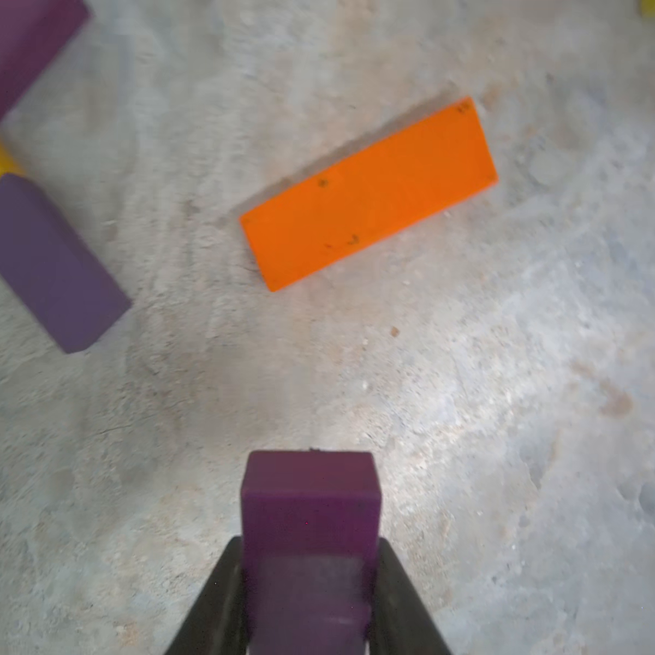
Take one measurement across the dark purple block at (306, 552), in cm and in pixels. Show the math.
True span: about 2.9 cm
Edges: (243, 552), (376, 552)
Span in pixels = 376 - 243 = 133 px
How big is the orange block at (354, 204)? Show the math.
True span: about 8.6 cm
Edges: (254, 254), (485, 139)
Span in pixels = sqrt((485 - 254)^2 + (254 - 139)^2) = 258 px
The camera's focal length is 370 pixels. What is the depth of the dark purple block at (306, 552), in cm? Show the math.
Depth = focal length * true span / span in pixels = 370 * 2.9 / 133 = 8.1 cm
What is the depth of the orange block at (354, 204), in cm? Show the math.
Depth = focal length * true span / span in pixels = 370 * 8.6 / 258 = 12.3 cm
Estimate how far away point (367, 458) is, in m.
0.084
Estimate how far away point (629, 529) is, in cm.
15.2
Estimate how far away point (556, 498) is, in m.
0.152
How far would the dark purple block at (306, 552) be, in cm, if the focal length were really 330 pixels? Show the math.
Depth = focal length * true span / span in pixels = 330 * 2.9 / 133 = 7.2 cm
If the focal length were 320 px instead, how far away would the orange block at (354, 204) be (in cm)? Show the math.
Depth = focal length * true span / span in pixels = 320 * 8.6 / 258 = 10.7 cm
